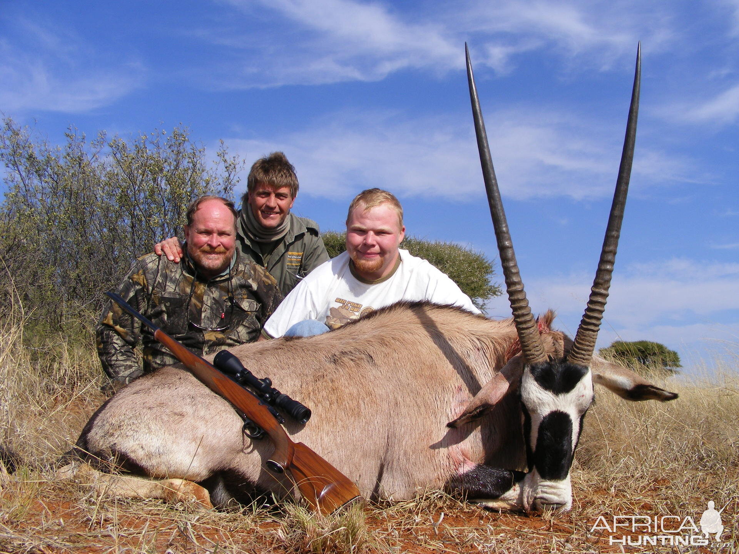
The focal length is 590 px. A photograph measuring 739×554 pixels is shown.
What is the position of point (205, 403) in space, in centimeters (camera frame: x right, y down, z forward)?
(-95, 74, 344)

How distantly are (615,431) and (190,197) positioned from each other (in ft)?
27.0

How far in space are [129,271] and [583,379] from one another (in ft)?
13.2

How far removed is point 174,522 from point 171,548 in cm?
34

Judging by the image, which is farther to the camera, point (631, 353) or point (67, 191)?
point (67, 191)

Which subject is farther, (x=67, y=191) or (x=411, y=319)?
(x=67, y=191)

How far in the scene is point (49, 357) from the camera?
7.85 m

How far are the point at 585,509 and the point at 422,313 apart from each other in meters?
1.63

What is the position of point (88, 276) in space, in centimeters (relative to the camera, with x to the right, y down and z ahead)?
(-496, 0, 1046)

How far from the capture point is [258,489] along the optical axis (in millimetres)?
3439

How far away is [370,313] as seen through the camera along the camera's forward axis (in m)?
4.29

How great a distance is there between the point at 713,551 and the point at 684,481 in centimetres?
125

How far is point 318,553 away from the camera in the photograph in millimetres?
2822

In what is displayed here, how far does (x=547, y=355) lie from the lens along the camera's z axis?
141 inches

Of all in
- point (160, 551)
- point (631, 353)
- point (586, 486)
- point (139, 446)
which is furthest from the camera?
point (631, 353)

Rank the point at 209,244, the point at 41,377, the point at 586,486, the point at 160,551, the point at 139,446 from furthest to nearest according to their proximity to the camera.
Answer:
the point at 41,377 → the point at 209,244 → the point at 586,486 → the point at 139,446 → the point at 160,551

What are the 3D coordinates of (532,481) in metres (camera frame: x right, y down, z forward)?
(0.95, 1.19, 3.45)

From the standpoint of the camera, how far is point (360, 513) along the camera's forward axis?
2.96m

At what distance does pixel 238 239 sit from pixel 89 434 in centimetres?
380

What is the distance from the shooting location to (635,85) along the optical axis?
3.59 meters

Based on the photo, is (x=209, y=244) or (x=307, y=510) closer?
(x=307, y=510)

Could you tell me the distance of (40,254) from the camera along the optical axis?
985cm

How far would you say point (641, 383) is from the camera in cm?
372
